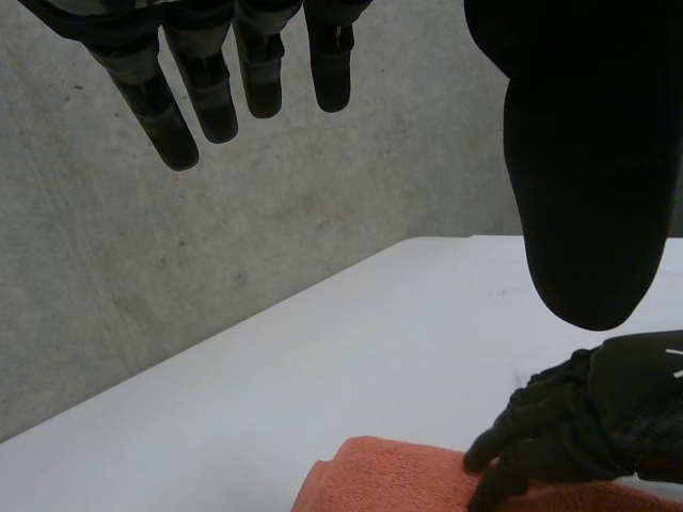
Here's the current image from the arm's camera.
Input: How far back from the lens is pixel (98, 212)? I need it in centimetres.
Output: 61.1 centimetres
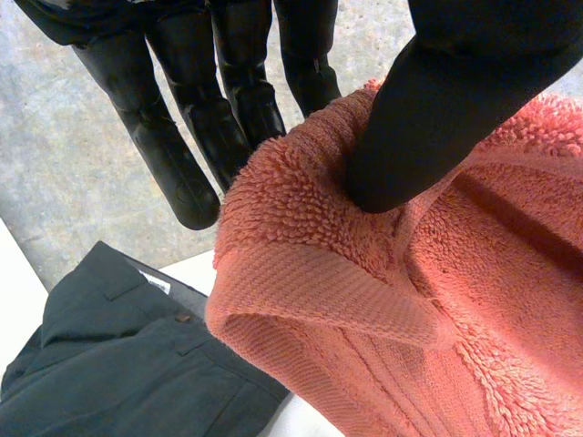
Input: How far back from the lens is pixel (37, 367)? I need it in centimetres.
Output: 34.4 centimetres
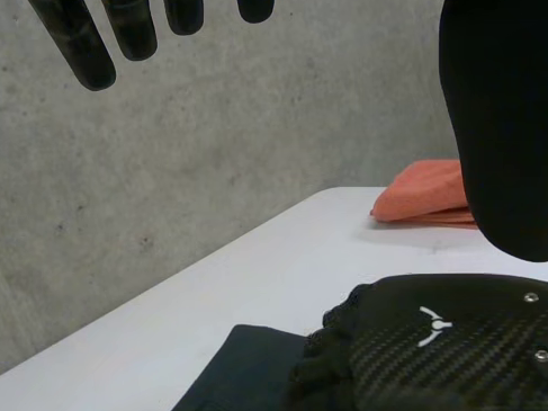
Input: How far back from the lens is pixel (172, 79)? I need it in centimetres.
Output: 74.7 centimetres
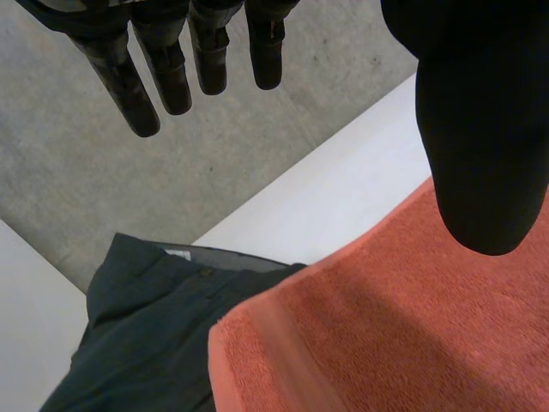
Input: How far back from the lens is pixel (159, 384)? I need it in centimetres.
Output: 26.1 centimetres
